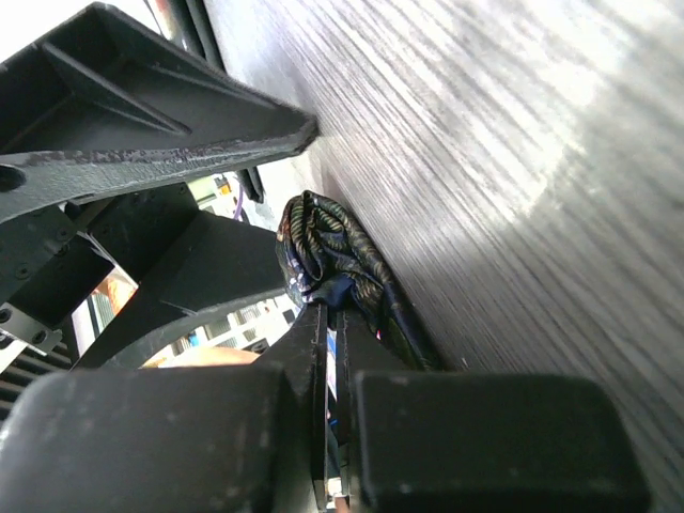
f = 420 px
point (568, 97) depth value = 0.041 m
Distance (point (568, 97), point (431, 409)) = 0.033 m
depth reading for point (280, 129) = 0.119 m
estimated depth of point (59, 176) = 0.111 m
